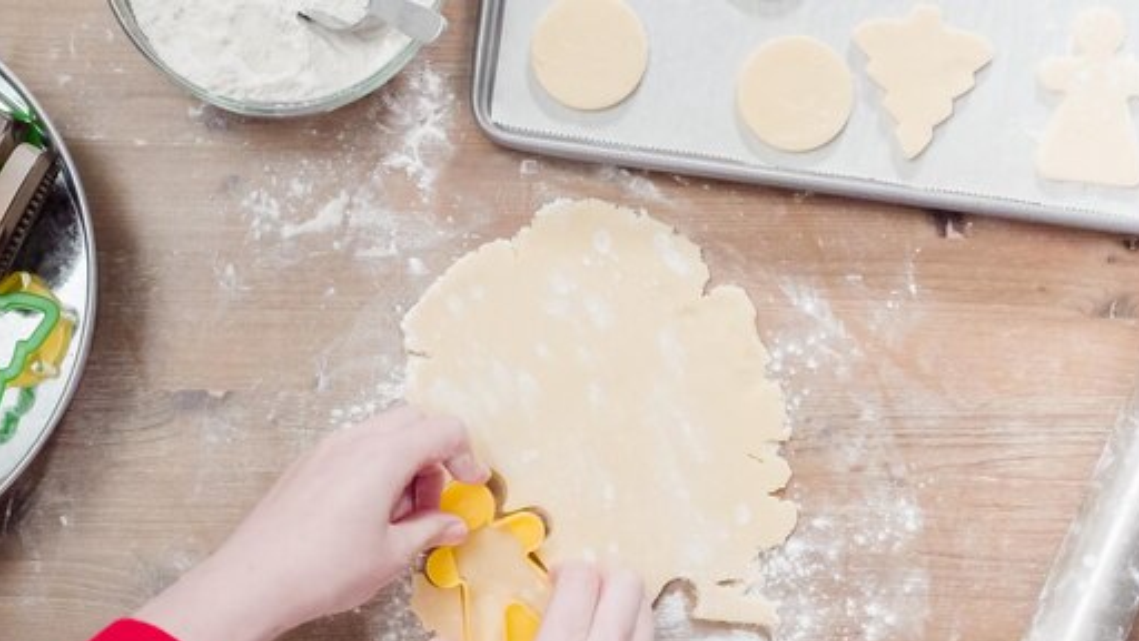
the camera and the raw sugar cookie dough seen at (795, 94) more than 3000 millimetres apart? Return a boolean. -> False
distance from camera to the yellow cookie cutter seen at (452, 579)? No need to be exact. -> 1052 millimetres
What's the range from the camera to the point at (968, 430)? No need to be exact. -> 1071 millimetres
